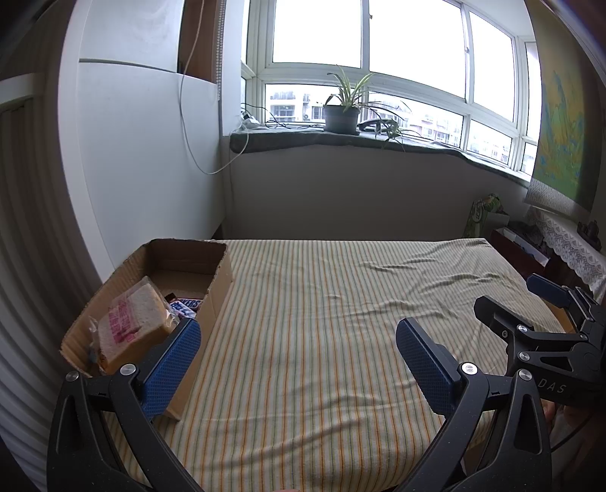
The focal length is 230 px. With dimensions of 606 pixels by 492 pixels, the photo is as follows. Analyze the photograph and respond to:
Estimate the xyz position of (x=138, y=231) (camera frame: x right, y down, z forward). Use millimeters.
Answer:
(-289, -37, 347)

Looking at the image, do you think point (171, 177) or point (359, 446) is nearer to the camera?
point (359, 446)

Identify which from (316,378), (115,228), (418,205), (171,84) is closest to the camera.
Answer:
(316,378)

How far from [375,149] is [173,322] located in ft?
2.65

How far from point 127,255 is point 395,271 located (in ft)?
1.55

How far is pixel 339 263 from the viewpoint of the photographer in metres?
0.42

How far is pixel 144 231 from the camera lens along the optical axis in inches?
14.51

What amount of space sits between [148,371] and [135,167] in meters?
0.39

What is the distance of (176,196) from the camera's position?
1.602 ft

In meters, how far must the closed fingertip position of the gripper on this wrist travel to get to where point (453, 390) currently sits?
0.09

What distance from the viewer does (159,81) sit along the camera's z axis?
31.1 cm

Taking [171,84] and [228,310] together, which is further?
[171,84]

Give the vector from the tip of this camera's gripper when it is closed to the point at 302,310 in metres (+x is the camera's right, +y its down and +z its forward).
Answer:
(0.005, 0.047, 0.189)

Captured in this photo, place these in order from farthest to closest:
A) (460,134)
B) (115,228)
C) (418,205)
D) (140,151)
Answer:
(460,134), (418,205), (140,151), (115,228)

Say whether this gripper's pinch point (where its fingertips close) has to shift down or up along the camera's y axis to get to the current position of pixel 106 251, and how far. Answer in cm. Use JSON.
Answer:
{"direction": "up", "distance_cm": 3.6}

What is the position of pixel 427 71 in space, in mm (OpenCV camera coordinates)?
(936, -1319, 1117)

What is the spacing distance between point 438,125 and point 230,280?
1.82 meters

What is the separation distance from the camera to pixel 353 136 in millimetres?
735

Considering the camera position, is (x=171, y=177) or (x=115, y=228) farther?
(x=171, y=177)

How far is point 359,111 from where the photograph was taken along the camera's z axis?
0.77m

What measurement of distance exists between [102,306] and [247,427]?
25.1 centimetres

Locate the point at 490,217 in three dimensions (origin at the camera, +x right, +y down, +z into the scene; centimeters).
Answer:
(86.0, -15.4, 77.5)

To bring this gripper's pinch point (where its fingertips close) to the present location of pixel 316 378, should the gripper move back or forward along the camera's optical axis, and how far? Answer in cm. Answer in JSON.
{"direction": "forward", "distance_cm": 9.9}

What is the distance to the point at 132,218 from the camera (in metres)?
0.33

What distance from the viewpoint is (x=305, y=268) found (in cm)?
40.0

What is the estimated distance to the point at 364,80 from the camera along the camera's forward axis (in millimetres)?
668

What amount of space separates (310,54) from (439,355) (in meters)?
1.69
